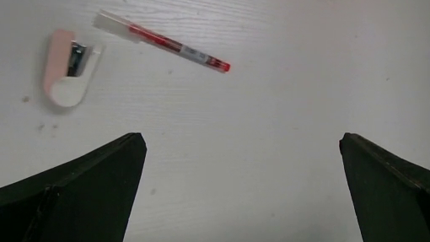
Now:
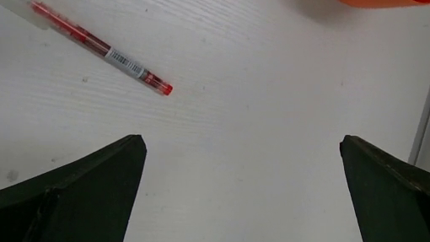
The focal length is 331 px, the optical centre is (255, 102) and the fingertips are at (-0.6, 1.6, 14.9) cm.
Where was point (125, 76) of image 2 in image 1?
[196, 64]
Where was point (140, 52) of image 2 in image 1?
[202, 44]
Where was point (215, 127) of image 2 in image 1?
[266, 89]
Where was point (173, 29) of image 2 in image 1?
[219, 22]
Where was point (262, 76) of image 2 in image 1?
[291, 44]
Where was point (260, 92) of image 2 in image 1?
[293, 56]
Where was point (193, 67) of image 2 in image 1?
[240, 47]
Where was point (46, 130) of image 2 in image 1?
[155, 112]
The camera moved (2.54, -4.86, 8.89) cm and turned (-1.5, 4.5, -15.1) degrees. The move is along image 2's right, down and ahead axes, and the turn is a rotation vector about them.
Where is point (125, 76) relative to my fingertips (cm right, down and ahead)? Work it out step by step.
Same point in image 1: (196, 64)
Lens distortion: small
Corrected for the turn = (196, 64) rotated by (1.5, -4.5, 15.1) degrees = (182, 37)
Disparity in x = 182 − 125 = 57 px
Pixels from centre = 182 − 255 = -73 px
Depth = (focal length × move right − pixels from centre × move ahead) ÷ disparity = (331 × 2.54 − (-73) × 8.89) ÷ 57 = (840.74 − (-648.97)) ÷ 57 = 1489.71 ÷ 57 = 26.1 cm
Right of the camera = (x − centre x) × depth ÷ focal length = (125 − 255) × 26.1 ÷ 331 = -10.3 cm
Down from the camera = (y − centre y) × depth ÷ focal length = (76 − 102) × 26.1 ÷ 331 = -2.1 cm
From the fingertips = (right, down, depth) − fingertips = (-10.3, -2.1, 26.1) − (-0.6, 1.6, 14.9) = (-9.7, -3.7, 11.2) cm
Between the fingers? no
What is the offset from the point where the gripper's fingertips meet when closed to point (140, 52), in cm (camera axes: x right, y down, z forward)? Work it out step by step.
Same point in image 1: (202, 44)
Lens distortion: small
Corrected for the turn = (202, 44) rotated by (1.5, -4.5, 15.1) degrees = (193, 19)
Disparity in x = 193 − 140 = 53 px
Pixels from centre = 193 − 255 = -62 px
Depth = (focal length × move right − pixels from centre × move ahead) ÷ disparity = (331 × 2.54 − (-62) × 8.89) ÷ 53 = (840.74 − (-551.18)) ÷ 53 = 1391.92 ÷ 53 = 26.3 cm
Right of the camera = (x − centre x) × depth ÷ focal length = (140 − 255) × 26.3 ÷ 331 = -9.1 cm
Down from the camera = (y − centre y) × depth ÷ focal length = (52 − 102) × 26.3 ÷ 331 = -4.0 cm
From the fingertips = (right, down, depth) − fingertips = (-9.1, -4.0, 26.3) − (-0.6, 1.6, 14.9) = (-8.5, -5.6, 11.4) cm
Between the fingers? no
